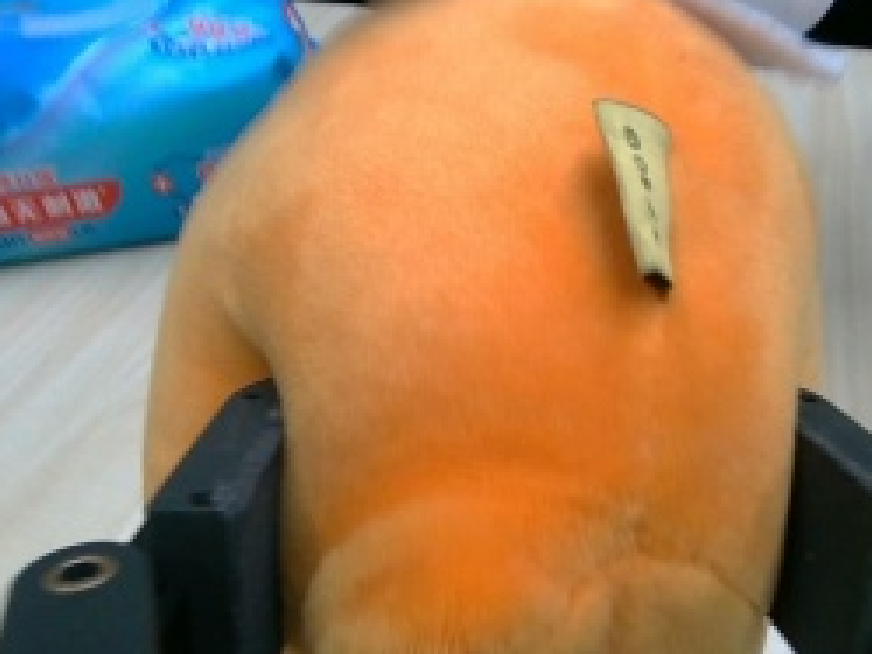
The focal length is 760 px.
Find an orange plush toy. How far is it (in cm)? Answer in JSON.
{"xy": [541, 400], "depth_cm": 7.2}
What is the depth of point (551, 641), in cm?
6.8
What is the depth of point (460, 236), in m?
0.075
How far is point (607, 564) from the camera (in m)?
0.071
